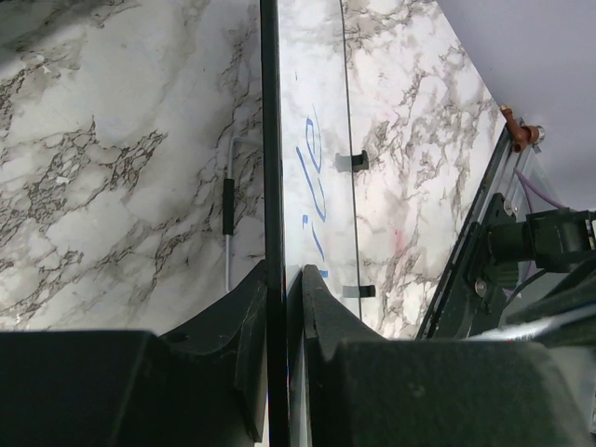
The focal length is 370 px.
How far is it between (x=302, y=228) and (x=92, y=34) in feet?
0.913

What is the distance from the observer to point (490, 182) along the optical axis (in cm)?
64.3

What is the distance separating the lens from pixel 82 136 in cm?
28.1

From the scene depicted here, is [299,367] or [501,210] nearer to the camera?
[299,367]

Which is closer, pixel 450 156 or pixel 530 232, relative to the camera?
pixel 530 232

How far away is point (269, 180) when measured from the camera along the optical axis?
119 millimetres

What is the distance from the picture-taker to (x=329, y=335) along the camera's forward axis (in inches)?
3.08

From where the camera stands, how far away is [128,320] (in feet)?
0.923

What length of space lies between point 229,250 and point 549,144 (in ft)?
2.391

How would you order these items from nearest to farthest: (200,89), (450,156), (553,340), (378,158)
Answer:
(553,340)
(200,89)
(378,158)
(450,156)

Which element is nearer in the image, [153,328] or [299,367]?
[299,367]

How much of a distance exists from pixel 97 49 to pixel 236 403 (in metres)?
0.328

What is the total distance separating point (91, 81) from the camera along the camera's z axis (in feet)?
0.955

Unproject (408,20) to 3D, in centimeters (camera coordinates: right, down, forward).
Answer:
(17.0, -32.8, 57.0)

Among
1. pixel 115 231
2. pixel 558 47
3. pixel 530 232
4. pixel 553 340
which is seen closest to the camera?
pixel 553 340

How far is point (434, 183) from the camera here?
21.37 inches

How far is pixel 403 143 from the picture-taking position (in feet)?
1.690

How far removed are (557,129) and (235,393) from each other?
2.811ft

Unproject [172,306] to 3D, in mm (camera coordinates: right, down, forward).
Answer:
(-106, 66, 302)

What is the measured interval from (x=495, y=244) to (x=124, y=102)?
548 millimetres

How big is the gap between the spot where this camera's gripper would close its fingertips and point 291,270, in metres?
0.026

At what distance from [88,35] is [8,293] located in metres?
0.209

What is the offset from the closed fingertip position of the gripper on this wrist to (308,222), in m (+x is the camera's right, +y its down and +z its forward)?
(0.010, -0.021, 0.011)

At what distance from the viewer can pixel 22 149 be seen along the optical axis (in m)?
0.258

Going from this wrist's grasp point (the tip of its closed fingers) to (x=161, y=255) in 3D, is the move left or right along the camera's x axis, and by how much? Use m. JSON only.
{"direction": "left", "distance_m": 0.109}

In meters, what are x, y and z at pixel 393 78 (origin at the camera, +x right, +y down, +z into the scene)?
(0.135, -0.216, 0.525)

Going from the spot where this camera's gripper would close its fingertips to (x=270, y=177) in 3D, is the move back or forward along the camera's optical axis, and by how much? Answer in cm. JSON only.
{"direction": "back", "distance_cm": 3.0}
